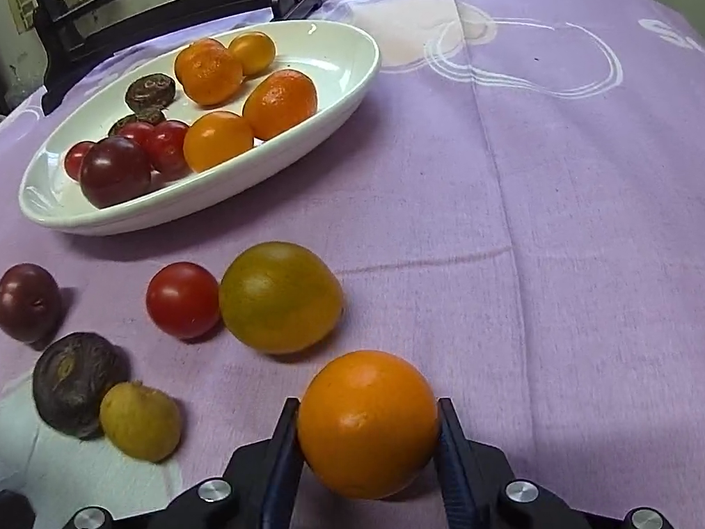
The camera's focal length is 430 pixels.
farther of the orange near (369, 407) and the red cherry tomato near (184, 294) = The red cherry tomato
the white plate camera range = 11 inches
